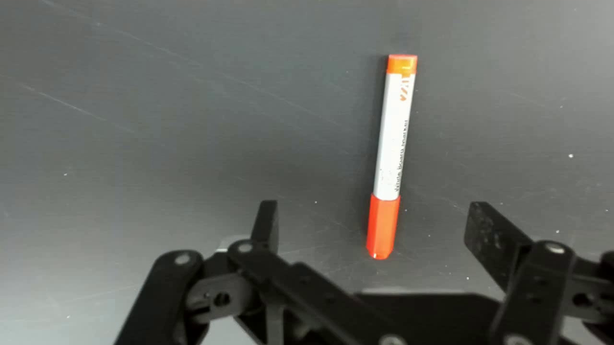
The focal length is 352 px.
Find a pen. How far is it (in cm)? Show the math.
Position in the image: (391, 155)
Edges: (377, 154), (403, 158)
Span in the image = √((403 − 377)² + (158 − 154)²) = 26 px
True span ≈ 1.7 cm
Depth = focal length × true span ÷ span in the image = 352 × 1.7 ÷ 26 = 23.0 cm
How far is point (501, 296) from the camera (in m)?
0.283
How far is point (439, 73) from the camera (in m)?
0.215
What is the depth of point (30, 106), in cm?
24.0
